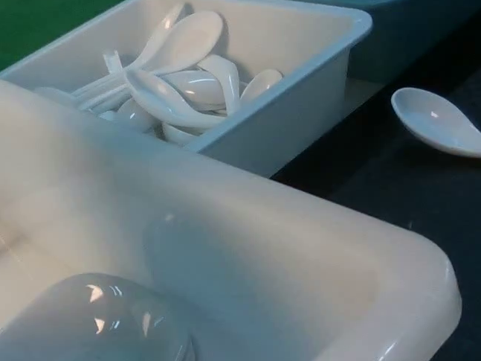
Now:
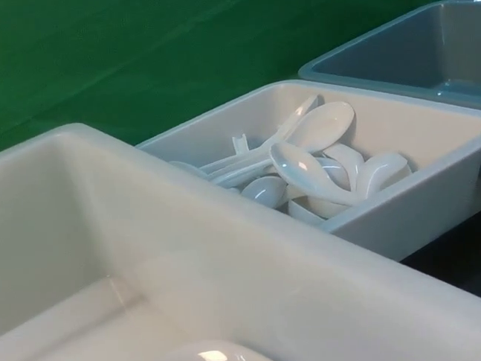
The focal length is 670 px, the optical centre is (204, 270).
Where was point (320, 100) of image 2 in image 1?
[188, 9]
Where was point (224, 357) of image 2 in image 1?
[99, 290]
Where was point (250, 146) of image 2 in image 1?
[123, 63]
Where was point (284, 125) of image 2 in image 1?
[151, 40]
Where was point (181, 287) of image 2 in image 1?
[56, 221]
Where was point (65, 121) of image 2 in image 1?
out of view
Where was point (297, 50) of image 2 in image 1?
out of view
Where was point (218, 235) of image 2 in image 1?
[77, 163]
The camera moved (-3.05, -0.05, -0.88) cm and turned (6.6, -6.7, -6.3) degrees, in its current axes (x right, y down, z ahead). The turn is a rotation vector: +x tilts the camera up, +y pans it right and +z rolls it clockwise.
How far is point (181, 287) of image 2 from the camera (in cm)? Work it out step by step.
Match in image 1: (56, 221)
Lens distortion: small
Without the rotation = (56, 221) rotated by (-6.6, 6.7, 6.3) degrees = (139, 287)
Shift in x = 139 - 181 = -42 px
Pixels from centre = 139 - 204 = -65 px
Depth = (focal length · move right - pixels from centre · move ahead) / shift = (670 · (-3.05) - (-65) · (-0.88)) / (-42) = (-2043.5 - 57.2) / (-42) = -2100.7 / (-42) = 50.0 cm
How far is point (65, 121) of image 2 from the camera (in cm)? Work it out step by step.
Match in image 1: out of view, so can't triangulate
Estimated depth ≈ 65.4 cm
